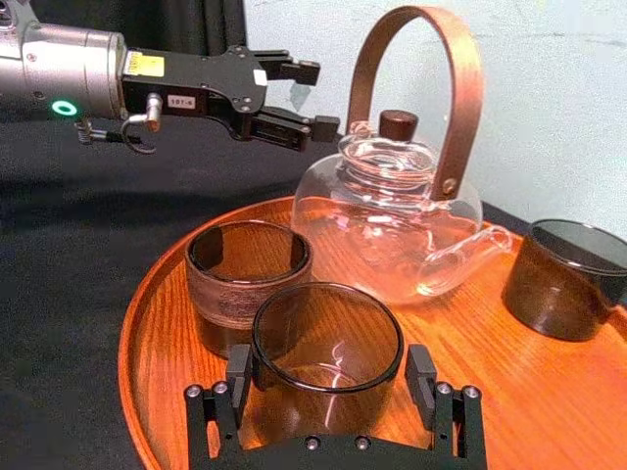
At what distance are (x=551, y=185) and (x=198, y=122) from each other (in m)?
0.530

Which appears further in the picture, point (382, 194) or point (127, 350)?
point (382, 194)

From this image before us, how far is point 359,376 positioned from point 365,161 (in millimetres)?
141

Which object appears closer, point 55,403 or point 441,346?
point 55,403

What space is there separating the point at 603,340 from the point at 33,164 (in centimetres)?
59.4

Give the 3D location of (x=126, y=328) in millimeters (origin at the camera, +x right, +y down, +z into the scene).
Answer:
(-108, 50, 219)

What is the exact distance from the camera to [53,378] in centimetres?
21.0

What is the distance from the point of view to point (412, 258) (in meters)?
0.248

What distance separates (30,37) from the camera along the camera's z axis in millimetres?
233

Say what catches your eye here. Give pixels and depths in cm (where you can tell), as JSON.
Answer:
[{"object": "smoky glass", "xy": [325, 338]}, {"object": "teapot", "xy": [387, 220], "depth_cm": 24.8}, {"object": "orange-brown tray", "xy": [549, 393], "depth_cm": 22.0}]

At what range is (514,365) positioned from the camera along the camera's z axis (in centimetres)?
23.6

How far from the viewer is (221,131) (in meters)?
0.615

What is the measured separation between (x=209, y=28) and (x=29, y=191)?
600mm

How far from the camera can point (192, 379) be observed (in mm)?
211

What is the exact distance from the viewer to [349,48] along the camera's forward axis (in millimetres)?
602

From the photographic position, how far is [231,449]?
13.5cm

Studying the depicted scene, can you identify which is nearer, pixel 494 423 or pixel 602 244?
pixel 494 423

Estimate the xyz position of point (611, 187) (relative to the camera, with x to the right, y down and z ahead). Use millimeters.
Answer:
(277, -50, 358)
